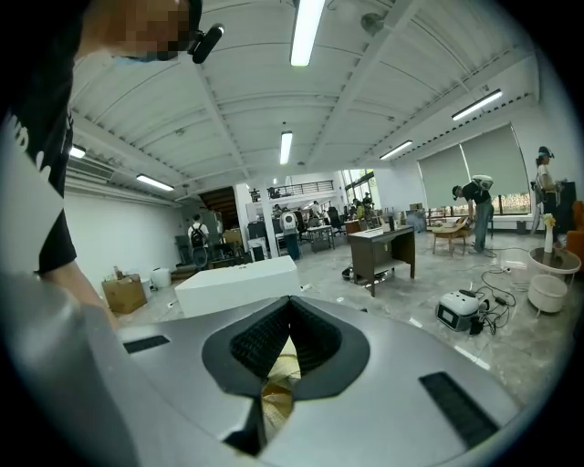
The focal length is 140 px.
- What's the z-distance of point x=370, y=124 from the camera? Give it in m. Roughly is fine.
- 2.28m
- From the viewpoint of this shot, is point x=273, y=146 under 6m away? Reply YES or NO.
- YES
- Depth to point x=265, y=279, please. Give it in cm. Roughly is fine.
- 138cm
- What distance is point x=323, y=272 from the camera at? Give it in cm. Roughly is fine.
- 254cm
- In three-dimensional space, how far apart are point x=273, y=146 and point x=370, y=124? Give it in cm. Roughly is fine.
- 219cm
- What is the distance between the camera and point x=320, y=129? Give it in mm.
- 2450mm
